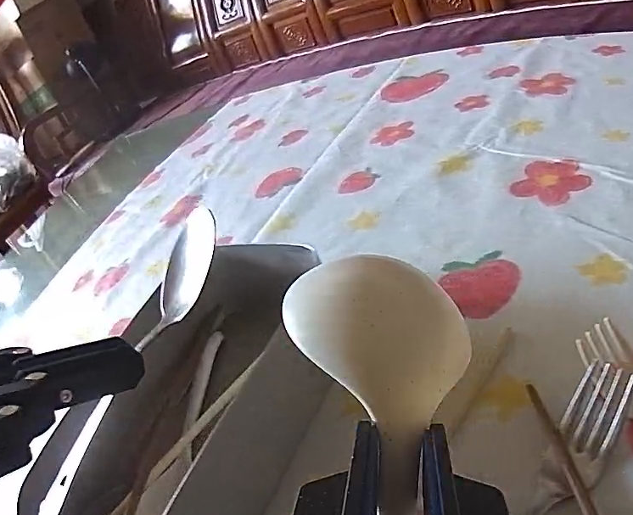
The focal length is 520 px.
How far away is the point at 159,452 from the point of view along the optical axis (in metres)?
0.292

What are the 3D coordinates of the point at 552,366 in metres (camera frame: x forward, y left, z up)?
(0.222, -0.109, -0.050)

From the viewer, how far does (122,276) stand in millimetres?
508

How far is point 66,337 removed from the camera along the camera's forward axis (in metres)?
0.471

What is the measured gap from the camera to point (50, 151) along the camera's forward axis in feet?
5.574

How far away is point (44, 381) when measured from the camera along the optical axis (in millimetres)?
169

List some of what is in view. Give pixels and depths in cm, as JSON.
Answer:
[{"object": "brown chopstick", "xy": [573, 478], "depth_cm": 17.5}, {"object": "grey utensil box", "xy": [267, 258], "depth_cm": 31.6}, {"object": "metal fork", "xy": [598, 411], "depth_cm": 19.3}, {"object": "cream ladle", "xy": [378, 334], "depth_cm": 12.5}, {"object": "pale chopstick", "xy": [484, 372], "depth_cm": 23.8}]

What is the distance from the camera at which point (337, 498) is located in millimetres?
87

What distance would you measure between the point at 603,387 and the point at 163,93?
6.536ft

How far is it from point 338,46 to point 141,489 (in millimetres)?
1308

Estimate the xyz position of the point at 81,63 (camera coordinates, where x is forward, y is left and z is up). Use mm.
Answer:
(1706, 883, 724)

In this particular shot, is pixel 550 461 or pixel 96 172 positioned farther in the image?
pixel 96 172

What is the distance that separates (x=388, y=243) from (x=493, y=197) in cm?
7.9

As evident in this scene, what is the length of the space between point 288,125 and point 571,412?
1.652ft

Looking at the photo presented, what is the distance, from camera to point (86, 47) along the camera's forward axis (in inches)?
68.23

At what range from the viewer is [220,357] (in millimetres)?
334

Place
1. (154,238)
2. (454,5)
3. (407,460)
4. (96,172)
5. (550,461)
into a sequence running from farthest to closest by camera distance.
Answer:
(454,5), (96,172), (154,238), (550,461), (407,460)

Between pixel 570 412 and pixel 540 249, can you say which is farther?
pixel 540 249
